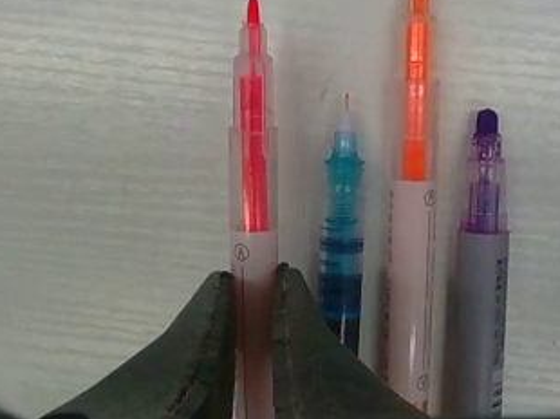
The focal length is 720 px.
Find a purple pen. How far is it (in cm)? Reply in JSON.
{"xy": [481, 260], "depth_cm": 14.9}
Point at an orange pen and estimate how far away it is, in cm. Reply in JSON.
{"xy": [414, 190], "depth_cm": 15.2}
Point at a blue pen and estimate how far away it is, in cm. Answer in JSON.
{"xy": [342, 235], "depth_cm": 15.5}
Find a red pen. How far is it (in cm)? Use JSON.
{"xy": [253, 136], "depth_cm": 14.9}
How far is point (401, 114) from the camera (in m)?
0.154
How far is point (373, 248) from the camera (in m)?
0.160
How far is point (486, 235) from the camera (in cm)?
14.9
